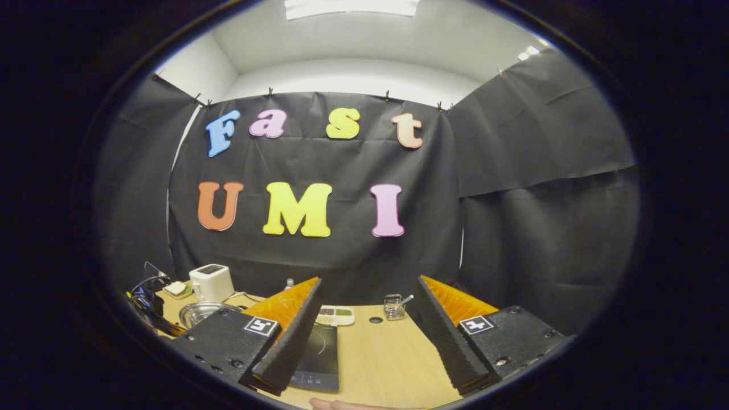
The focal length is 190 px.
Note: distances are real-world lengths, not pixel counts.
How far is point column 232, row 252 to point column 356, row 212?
Straight-line distance, point column 232, row 252 to point column 356, row 212: 737 millimetres.

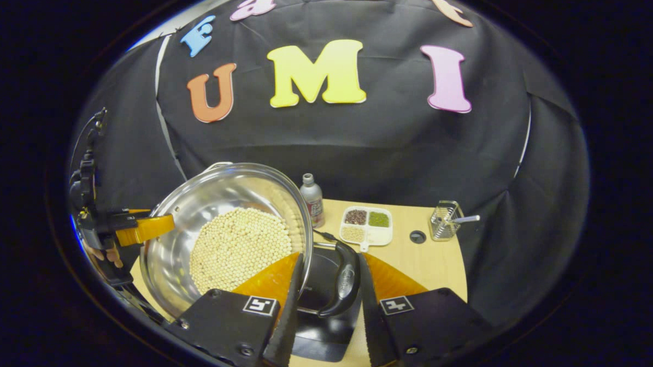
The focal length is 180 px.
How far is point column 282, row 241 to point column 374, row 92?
Straight-line distance, point column 282, row 241 to point column 374, row 92: 572 millimetres.

